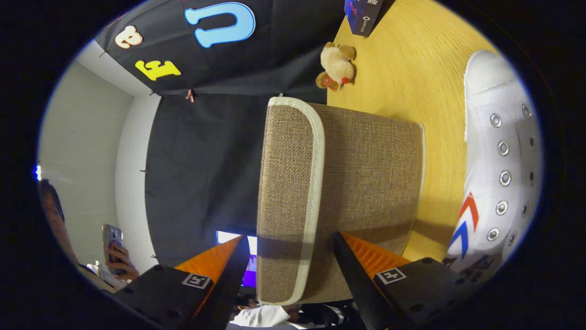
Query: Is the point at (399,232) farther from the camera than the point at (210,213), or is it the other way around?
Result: The point at (210,213)
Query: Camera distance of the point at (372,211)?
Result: Roughly 5.7 in
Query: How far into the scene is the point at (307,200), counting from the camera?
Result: Roughly 5.1 in
